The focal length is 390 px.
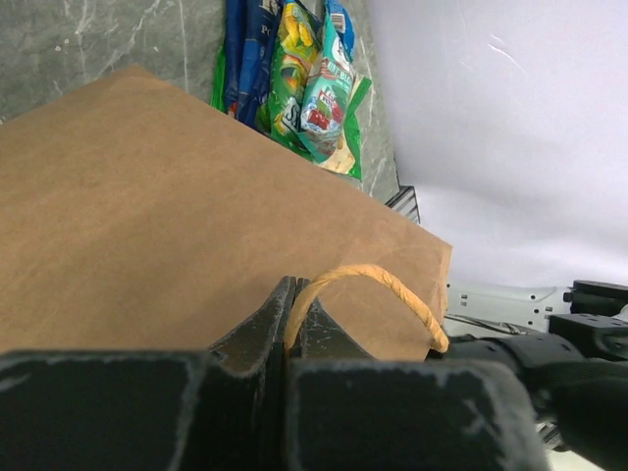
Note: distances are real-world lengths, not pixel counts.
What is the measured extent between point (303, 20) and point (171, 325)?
16.23 inches

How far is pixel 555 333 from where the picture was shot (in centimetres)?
28.2

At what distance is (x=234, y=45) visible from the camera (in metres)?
0.45

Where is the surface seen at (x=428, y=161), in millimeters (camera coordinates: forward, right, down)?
(811, 244, -162)

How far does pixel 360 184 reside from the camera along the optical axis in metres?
0.71

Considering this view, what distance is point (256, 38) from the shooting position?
0.45 metres

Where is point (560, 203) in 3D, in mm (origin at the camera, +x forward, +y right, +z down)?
(691, 450, -63)

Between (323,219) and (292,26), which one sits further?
(292,26)

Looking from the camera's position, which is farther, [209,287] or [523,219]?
[523,219]

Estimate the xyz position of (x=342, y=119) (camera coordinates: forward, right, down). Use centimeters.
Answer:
(51.6, 4.0, -16.0)

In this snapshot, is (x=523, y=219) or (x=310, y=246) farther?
(x=523, y=219)

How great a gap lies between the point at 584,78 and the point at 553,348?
527 millimetres

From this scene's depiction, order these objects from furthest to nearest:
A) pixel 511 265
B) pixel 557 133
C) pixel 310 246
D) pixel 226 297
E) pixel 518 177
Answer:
pixel 511 265, pixel 518 177, pixel 557 133, pixel 310 246, pixel 226 297

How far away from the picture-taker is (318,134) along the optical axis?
463mm

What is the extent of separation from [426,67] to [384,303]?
667 millimetres

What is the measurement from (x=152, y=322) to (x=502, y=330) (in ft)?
1.66

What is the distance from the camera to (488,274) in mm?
858

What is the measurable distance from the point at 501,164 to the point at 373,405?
78.5 cm

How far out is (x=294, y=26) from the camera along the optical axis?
430 millimetres

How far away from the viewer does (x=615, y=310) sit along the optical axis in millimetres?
454

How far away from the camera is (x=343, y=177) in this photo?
0.67 m

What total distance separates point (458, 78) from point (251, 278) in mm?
671

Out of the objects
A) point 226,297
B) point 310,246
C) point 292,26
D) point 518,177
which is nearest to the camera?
point 226,297
